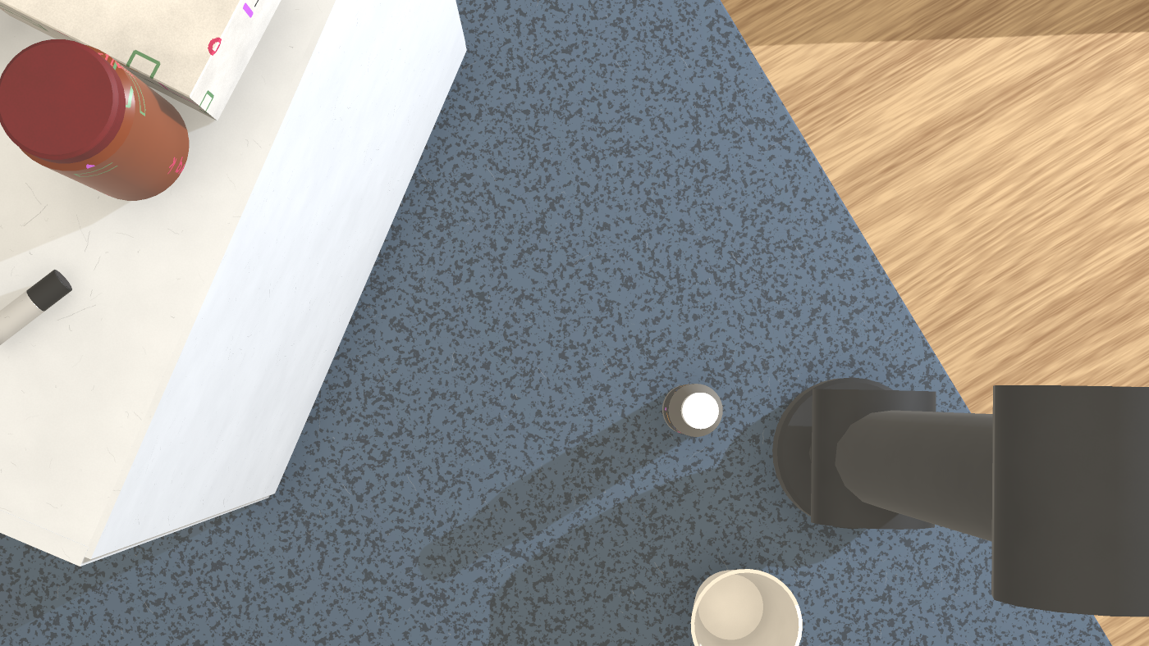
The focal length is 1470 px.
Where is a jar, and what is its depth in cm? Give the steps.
Position in the image: (92, 120)
Edge pixels: (65, 175), (120, 65)
Apparent size = sqrt((120 - 65)^2 + (175 - 65)^2) = 123 px
Actual size ≈ 5.8 cm
Distance from the camera = focal length * actual size / apparent size = 1470 * 5.8 / 123 = 69.3 cm
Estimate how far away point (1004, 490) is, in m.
0.743
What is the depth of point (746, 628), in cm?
131.0
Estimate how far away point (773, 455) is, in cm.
131.3
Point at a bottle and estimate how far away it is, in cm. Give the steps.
Position in the image: (693, 410)
Edge pixels: (692, 384), (692, 436)
Apparent size = 436 - 384 = 52 px
Actual size ≈ 4.4 cm
Distance from the camera = focal length * actual size / apparent size = 1470 * 4.4 / 52 = 124.4 cm
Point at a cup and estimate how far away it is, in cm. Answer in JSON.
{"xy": [745, 611], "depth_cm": 131.0}
